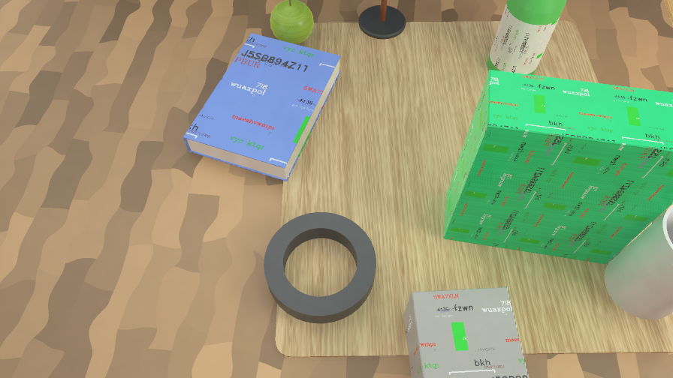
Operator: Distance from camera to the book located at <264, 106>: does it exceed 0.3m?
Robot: Yes.
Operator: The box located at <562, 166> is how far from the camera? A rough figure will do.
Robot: 0.42m or so.
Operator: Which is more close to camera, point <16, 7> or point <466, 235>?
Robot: Point <466, 235> is the nearer one.
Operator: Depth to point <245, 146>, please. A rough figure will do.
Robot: It's 0.60m away.
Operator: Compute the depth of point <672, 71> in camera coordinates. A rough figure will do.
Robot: About 0.70m from the camera.
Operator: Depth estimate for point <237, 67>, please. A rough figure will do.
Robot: It's 0.66m away.
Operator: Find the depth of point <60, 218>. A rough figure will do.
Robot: I'd estimate 0.58m.
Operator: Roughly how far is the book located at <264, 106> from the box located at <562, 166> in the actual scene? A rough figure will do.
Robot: I get 0.35m.
